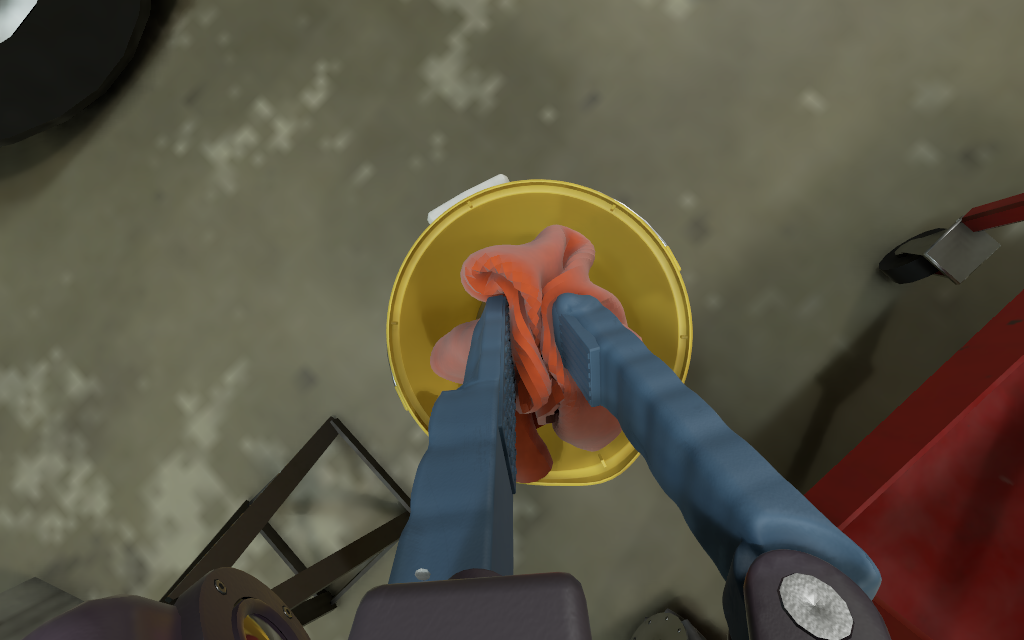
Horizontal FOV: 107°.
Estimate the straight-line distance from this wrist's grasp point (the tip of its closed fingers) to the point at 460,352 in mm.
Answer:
78

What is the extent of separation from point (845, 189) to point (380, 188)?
2.394 ft

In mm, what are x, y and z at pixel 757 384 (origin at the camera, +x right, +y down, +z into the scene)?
(372, 98, 580)

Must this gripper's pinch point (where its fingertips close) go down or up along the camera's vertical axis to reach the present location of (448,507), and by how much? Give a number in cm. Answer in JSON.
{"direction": "down", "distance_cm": 4.4}

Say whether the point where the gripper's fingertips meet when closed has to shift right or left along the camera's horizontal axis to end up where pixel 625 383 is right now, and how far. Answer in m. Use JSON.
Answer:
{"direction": "right", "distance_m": 0.040}

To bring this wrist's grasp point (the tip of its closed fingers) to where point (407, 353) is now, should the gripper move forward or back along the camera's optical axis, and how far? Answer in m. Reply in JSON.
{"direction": "forward", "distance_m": 0.178}

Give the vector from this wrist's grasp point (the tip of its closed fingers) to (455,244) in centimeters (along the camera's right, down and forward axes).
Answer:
(-6.1, -8.3, 20.8)

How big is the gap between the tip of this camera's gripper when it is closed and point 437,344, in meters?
0.153

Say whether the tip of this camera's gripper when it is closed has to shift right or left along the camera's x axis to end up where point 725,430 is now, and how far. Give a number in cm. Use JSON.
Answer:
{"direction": "right", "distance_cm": 6.0}

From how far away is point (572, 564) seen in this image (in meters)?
0.591

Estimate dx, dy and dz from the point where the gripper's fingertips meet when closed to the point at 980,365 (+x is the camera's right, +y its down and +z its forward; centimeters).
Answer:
(40.3, 3.7, 12.6)

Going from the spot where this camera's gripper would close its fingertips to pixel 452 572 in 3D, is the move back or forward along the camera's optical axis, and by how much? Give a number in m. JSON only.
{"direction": "back", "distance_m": 0.124}

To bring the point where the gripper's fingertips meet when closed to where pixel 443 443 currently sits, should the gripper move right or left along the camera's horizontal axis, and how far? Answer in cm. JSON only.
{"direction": "left", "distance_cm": 2.0}

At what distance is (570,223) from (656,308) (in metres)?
0.129

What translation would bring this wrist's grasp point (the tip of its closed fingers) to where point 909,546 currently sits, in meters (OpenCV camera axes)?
(0.365, 0.206, 0.147)

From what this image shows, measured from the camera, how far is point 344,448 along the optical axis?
62.7cm

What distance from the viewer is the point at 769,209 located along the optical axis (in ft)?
1.932

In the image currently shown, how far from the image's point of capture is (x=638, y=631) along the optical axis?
56.5 centimetres

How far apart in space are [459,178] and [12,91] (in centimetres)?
67.6

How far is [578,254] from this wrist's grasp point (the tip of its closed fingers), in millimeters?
57
